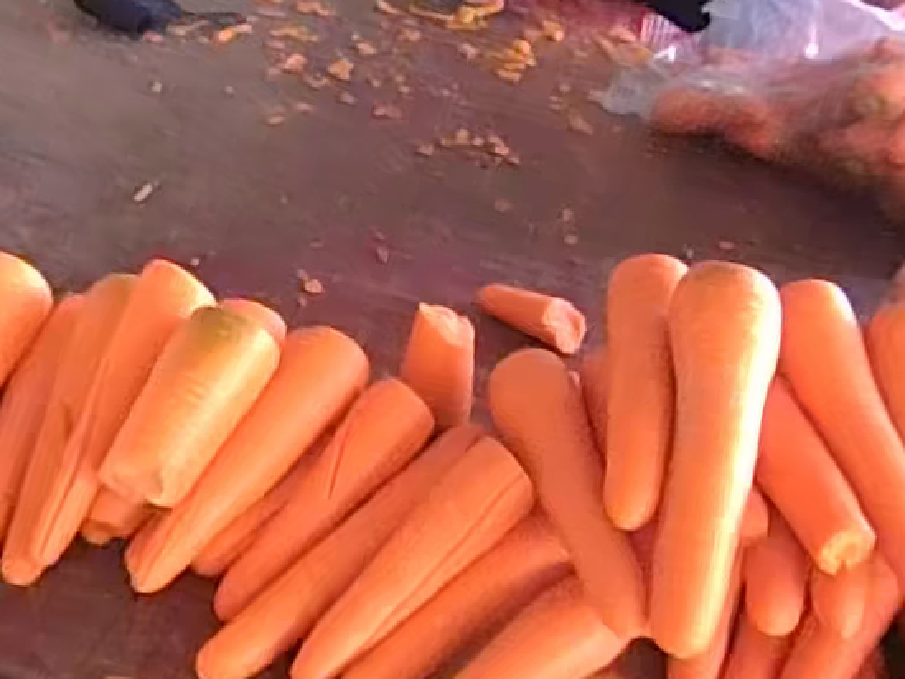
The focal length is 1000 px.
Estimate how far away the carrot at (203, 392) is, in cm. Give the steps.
Edges: (258, 304), (128, 501)
Real span ≈ 14.9 cm
Span in the image = √((258 − 128)² + (501 − 304)²) = 236 px
Depth = focal length × real span ÷ span in the image = 1000 × 14.9 ÷ 236 = 63.1 cm
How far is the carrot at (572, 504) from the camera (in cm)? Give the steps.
Edges: (508, 354), (646, 632)
Real span ≈ 19.4 cm
Span in the image = √((646 − 508)² + (632 − 354)²) = 310 px
Depth = focal length × real span ÷ span in the image = 1000 × 19.4 ÷ 310 = 62.6 cm
